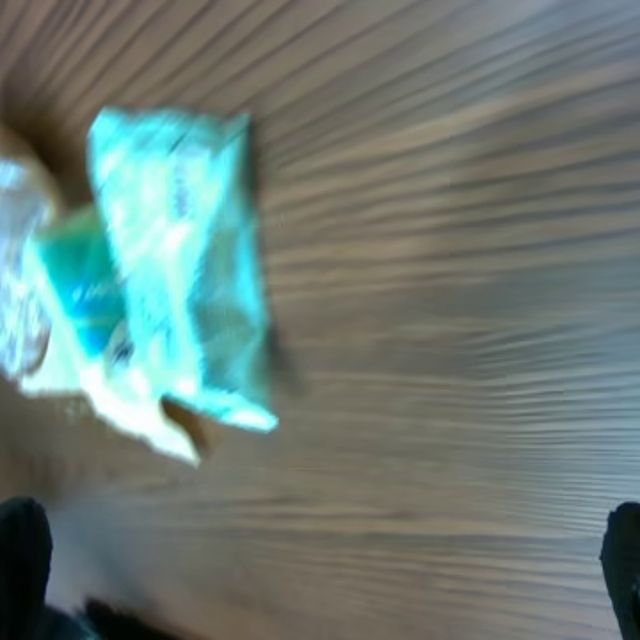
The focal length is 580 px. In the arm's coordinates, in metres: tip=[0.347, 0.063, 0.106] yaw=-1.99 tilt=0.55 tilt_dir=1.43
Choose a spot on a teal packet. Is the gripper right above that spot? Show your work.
Teal packet: pixel (176, 269)
Going straight down, the gripper lands at: (521, 258)
Offset right in the picture ≈ -0.120 m
Offset up in the picture ≈ -0.025 m
Picture right, in the arm's axes = (cos(yaw), sin(yaw)) = (cos(-1.99), sin(-1.99)) = (-0.407, -0.913)
Picture up, in the arm's axes = (-sin(yaw), cos(yaw)) = (0.913, -0.407)
Move = offset right × picture right + offset up × picture up = -0.120 × (-0.407, -0.913) + (-0.025) × (0.913, -0.407) = (0.026, 0.120) m
Target = tip + move = (0.347, 0.063) + (0.026, 0.120) = (0.373, 0.183) m
Distance to move = √(0.026² + 0.120²) = 0.123 m
Lined up (within 0.02 m)? 0.123 ≥ 0.02, so no
